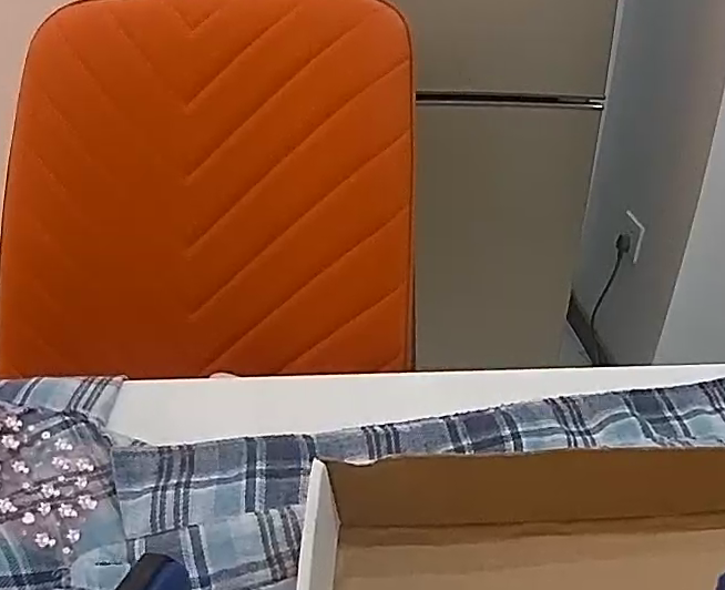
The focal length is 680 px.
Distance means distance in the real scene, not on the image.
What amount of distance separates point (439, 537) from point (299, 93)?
1.115 ft

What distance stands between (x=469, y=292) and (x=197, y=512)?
0.840 metres

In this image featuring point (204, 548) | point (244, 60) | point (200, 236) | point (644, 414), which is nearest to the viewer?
point (204, 548)

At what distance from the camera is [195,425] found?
1.076 ft

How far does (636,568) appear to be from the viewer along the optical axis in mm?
244

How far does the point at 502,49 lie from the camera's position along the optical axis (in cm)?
87.0

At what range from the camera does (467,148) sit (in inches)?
37.03

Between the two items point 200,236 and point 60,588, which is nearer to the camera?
point 60,588

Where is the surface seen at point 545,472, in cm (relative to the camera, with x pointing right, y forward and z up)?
(7.1, 25.3, -6.9)

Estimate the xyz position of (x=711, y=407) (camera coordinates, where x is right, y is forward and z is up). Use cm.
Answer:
(19.4, 34.1, -6.0)

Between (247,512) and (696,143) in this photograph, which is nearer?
(247,512)

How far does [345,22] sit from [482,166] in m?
0.524

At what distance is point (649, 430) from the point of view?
0.325 meters

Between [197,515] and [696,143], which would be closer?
[197,515]

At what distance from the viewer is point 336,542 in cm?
25.5

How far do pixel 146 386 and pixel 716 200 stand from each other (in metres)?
1.064

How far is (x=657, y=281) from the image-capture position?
1253mm

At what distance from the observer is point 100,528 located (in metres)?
0.262

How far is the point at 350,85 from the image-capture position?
47.4 cm

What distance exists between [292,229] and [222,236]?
61 mm

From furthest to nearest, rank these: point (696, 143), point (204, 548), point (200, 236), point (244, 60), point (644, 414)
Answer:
point (696, 143)
point (200, 236)
point (244, 60)
point (644, 414)
point (204, 548)

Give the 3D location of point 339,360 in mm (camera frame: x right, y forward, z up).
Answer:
(-18, 524, -50)

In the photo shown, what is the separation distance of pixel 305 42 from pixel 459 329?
0.708 metres
